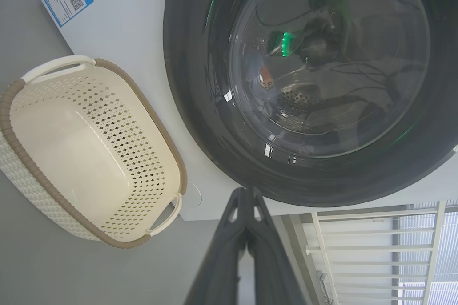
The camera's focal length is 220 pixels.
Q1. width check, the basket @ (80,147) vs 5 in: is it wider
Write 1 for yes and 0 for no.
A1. 1

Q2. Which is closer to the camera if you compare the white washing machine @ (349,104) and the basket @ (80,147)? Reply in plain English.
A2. Of the white washing machine @ (349,104) and the basket @ (80,147), the camera is closer to the white washing machine.

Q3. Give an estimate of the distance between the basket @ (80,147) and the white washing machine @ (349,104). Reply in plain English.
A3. The vector from the basket @ (80,147) to the white washing machine @ (349,104) has a length of 51.2 cm.

